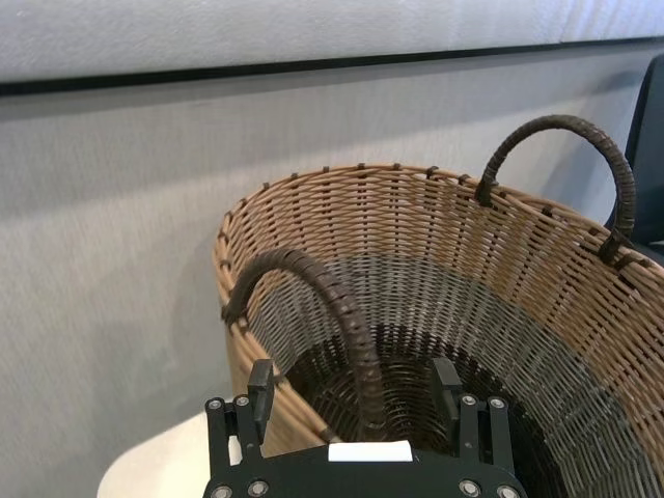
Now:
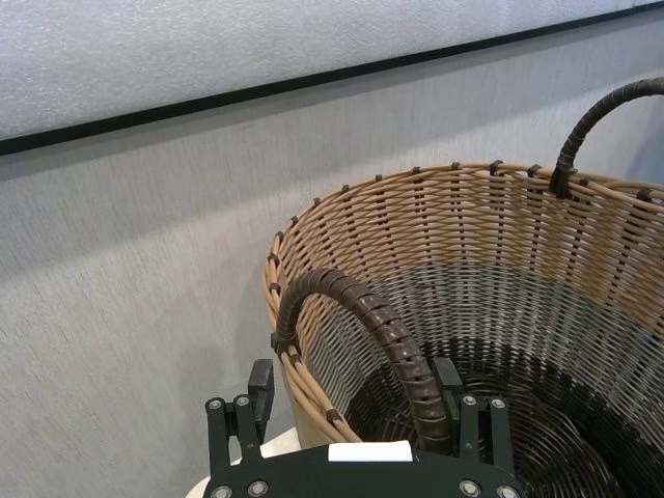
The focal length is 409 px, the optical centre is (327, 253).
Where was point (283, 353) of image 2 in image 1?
[233, 324]
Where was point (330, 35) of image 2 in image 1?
[293, 27]
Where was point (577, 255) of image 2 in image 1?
[492, 257]
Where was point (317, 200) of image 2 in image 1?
[267, 185]
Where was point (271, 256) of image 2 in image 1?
[221, 234]
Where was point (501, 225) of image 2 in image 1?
[432, 225]
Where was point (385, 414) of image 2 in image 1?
[313, 390]
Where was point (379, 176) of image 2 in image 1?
[326, 168]
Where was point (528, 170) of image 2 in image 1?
[459, 178]
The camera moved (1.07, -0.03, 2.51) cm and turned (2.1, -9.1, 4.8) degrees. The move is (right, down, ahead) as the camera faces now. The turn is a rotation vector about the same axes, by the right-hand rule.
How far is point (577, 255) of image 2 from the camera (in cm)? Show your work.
Match in image 1: (492, 257)
Lens distortion: small
With the camera's turn undone = (492, 257) rotated by (-2.1, 9.1, -4.8) degrees = (574, 255)
Disparity in x = 574 - 577 = -3 px, too small to triangulate
Depth by eye ≈ 38.2 cm
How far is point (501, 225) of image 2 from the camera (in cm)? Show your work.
Match in image 1: (432, 225)
Lens distortion: small
With the camera's turn undone = (432, 225) rotated by (-2.1, 9.1, -4.8) degrees = (502, 227)
Disparity in y = 227 - 225 = 2 px, too small to triangulate
Depth by eye ≈ 42.8 cm
